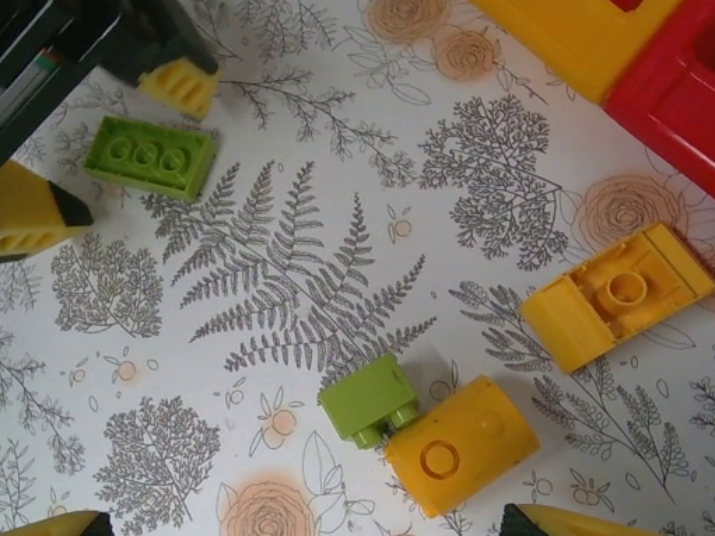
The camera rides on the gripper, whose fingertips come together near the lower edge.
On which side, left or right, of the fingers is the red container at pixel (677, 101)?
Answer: Right
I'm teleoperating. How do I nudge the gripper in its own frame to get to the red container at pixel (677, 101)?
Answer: Right by 12.9 cm, up by 6.3 cm, forward by 13.0 cm
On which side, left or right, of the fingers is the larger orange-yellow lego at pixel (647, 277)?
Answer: Right
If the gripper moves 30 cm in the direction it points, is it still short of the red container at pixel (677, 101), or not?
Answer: No
